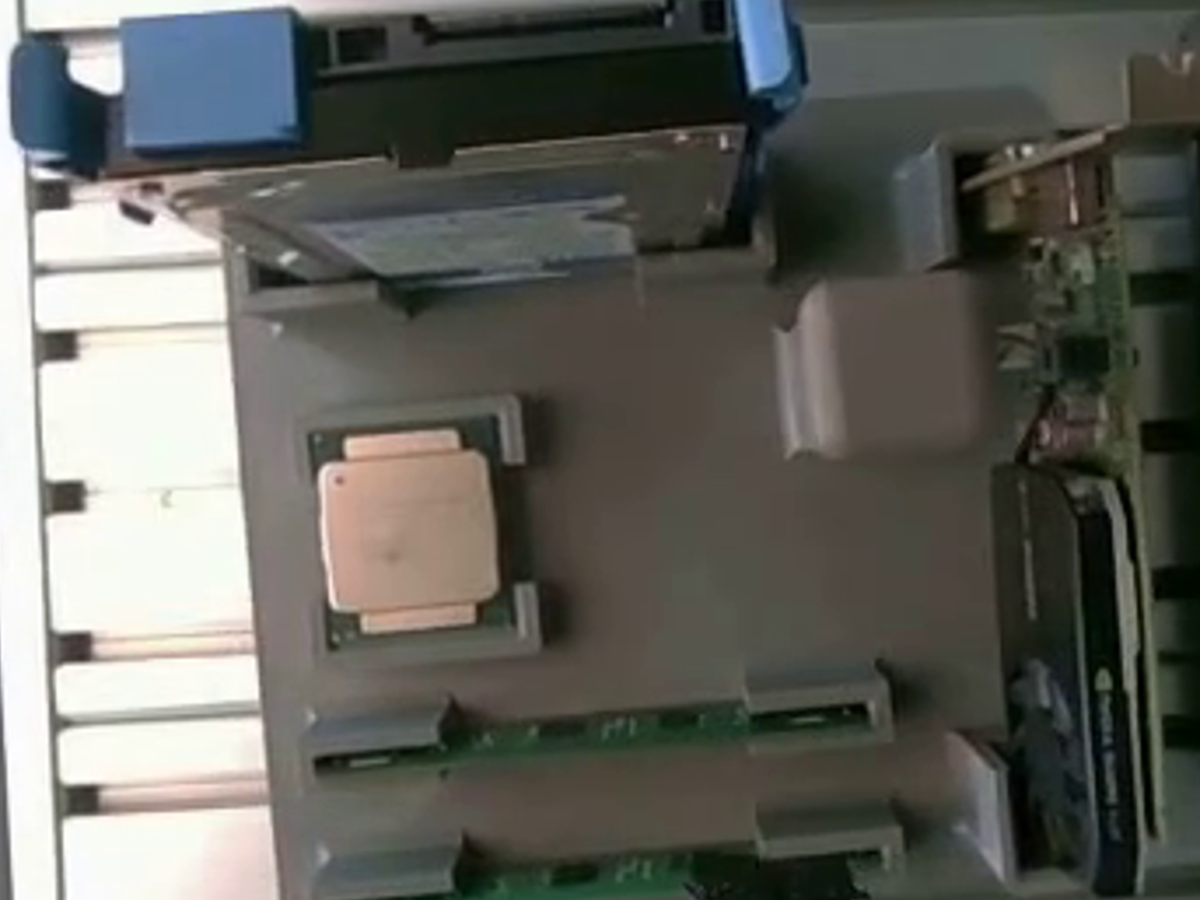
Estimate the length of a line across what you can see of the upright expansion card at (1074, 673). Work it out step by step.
Actual span: about 9.0 cm
Opposite edges: (1061, 465), (1087, 881)
Span in pixels = sqrt((1087 - 1061)^2 + (881 - 465)^2) = 417 px
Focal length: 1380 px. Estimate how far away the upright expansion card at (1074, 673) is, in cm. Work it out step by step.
Distance = focal length * actual span / span in pixels = 1380 * 9.0 / 417 = 29.8 cm
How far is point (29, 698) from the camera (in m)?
0.361
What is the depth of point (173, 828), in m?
0.361
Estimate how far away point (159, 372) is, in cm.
36.4
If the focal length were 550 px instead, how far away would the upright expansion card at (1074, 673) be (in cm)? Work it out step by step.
Distance = focal length * actual span / span in pixels = 550 * 9.0 / 417 = 11.9 cm
